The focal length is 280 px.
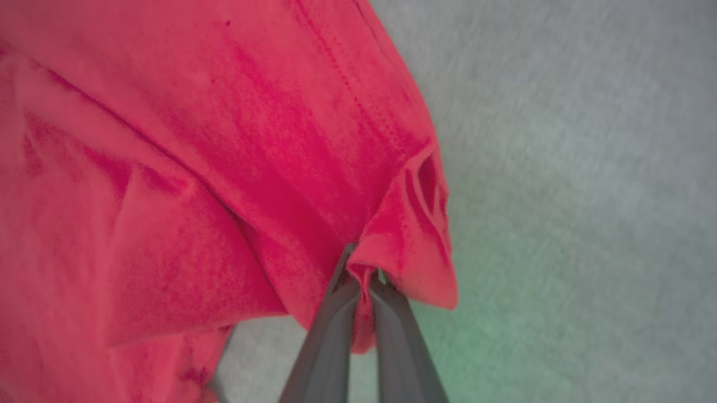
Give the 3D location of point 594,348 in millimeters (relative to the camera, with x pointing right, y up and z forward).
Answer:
(102, -64, 115)

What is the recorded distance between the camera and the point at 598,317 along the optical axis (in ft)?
0.375

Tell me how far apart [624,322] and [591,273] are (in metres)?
0.026

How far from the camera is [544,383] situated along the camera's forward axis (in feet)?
0.389

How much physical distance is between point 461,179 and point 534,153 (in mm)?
31

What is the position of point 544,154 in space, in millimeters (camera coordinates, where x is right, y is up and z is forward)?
(77, 19, 113)

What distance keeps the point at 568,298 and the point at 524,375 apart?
0.040m

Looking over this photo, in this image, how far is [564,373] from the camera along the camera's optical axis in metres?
0.117

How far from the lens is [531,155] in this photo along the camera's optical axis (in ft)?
0.370

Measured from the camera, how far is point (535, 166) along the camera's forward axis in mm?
114

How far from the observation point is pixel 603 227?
11.3cm

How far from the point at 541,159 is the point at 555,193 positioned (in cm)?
1.5

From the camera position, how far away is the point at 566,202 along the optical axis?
0.371ft

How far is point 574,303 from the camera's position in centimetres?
11.4
